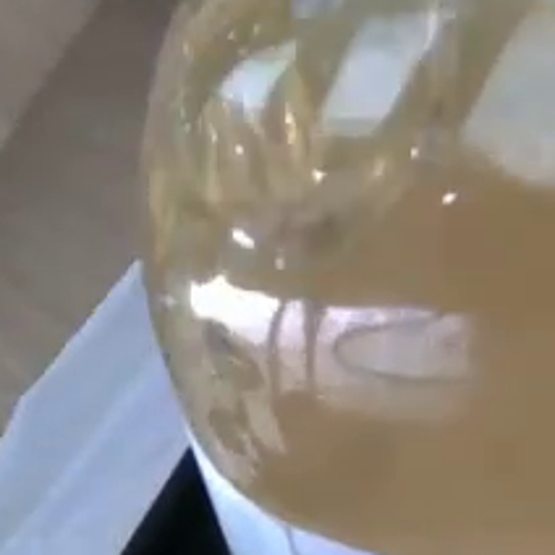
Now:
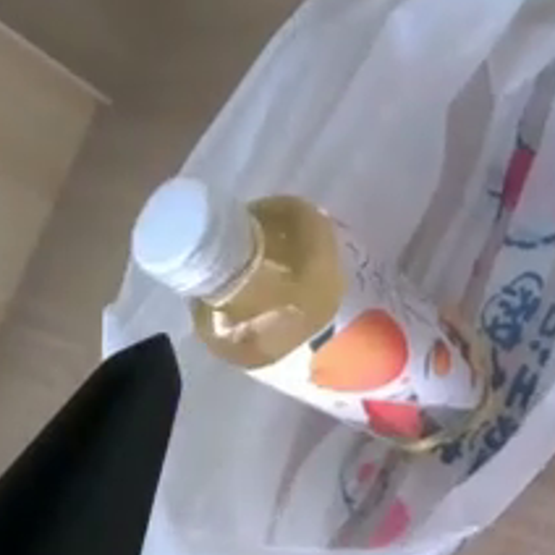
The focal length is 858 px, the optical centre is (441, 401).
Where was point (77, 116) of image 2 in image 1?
[71, 7]
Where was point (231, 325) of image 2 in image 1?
out of view
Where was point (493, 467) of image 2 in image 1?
out of view
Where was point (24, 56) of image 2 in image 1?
out of view
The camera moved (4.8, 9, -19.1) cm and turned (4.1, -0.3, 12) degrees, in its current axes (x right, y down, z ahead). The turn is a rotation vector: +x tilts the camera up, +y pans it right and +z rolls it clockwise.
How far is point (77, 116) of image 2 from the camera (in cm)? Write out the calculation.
In image 1: (71, 7)
Lens distortion: small
With the camera's turn undone = (71, 7) rotated by (-4.1, 0.3, -12) degrees = (20, 161)
Disparity in x = 20 − 77 = -57 px
Pixels from centre = 20 − 441 = -421 px
Depth = (focal length × move right − pixels from centre × move ahead) ÷ disparity = (858 × 4.8 − (-421) × (-19.1)) ÷ (-57) = (4118.4 − 8041.1) ÷ (-57) = -3922.7 ÷ (-57) = 68.8 cm
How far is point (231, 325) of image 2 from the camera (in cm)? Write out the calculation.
In image 1: out of view, so can't triangulate
Estimated depth ≈ 30.6 cm
